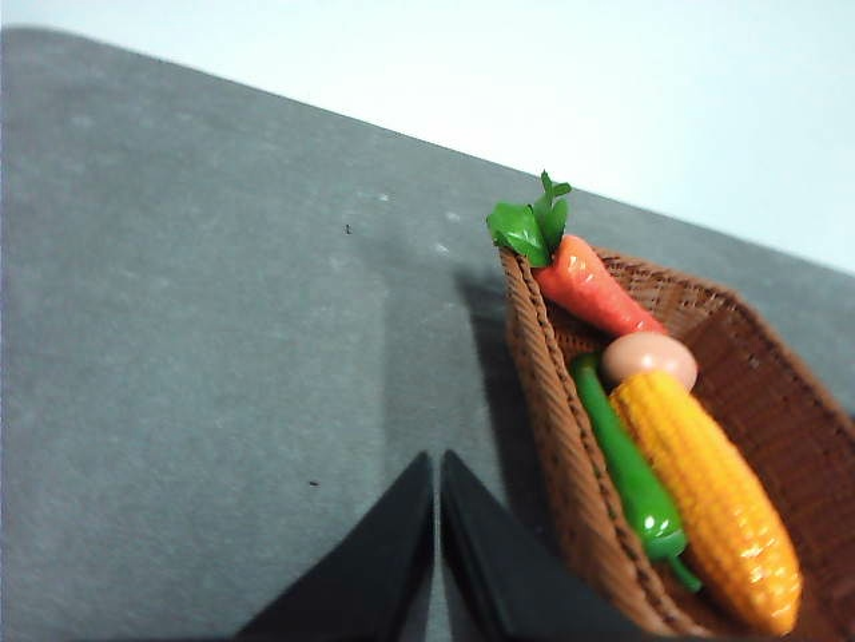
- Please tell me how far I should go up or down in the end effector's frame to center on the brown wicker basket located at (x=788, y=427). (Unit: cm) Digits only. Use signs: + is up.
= -12
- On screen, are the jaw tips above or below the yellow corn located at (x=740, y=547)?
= Above.
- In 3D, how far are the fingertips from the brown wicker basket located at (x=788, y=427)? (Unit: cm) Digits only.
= 33
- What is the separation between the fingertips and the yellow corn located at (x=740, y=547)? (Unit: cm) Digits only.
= 20
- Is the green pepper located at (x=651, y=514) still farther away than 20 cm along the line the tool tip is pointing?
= No.
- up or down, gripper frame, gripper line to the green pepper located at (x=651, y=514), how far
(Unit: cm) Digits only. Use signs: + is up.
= -10
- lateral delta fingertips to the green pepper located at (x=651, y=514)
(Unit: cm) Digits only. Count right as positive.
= +9
